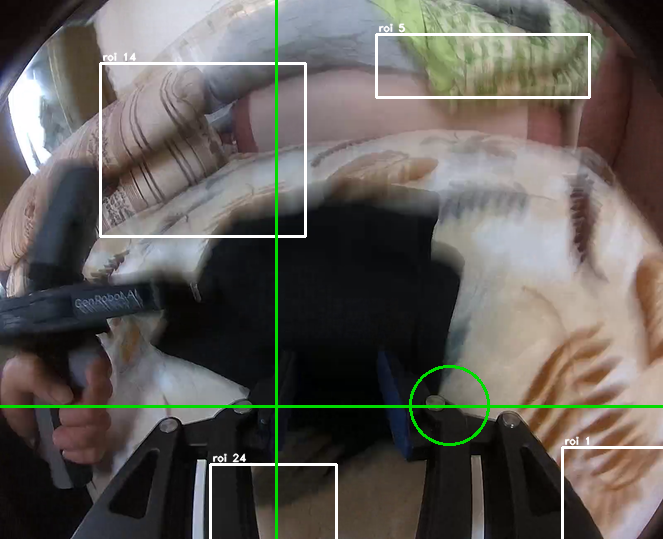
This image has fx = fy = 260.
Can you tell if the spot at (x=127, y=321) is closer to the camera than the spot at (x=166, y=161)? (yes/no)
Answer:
Yes.
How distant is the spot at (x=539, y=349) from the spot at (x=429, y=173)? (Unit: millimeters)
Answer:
Roughly 236 mm.
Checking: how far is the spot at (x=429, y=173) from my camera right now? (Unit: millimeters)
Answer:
Roughly 264 mm.
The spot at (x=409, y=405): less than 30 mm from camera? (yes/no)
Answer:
No.
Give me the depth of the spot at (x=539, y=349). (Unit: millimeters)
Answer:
Roughly 102 mm.
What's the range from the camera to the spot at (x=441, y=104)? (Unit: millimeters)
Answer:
Roughly 347 mm.
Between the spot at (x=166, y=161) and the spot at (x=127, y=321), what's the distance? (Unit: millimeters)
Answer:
Roughly 363 mm.
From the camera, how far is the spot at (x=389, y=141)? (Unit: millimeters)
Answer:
Roughly 376 mm.
